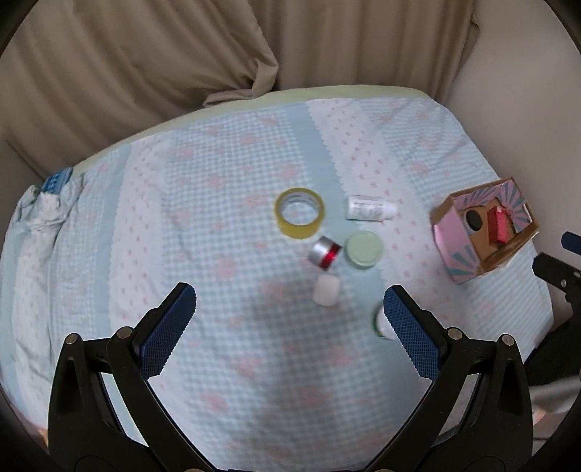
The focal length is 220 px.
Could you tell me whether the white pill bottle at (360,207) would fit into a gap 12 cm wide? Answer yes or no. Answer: Yes
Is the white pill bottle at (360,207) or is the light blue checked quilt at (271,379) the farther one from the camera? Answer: The white pill bottle, I'd say.
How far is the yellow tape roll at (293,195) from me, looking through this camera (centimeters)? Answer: About 46 cm from the camera.
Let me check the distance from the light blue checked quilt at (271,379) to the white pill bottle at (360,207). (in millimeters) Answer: I'd say 356 mm.
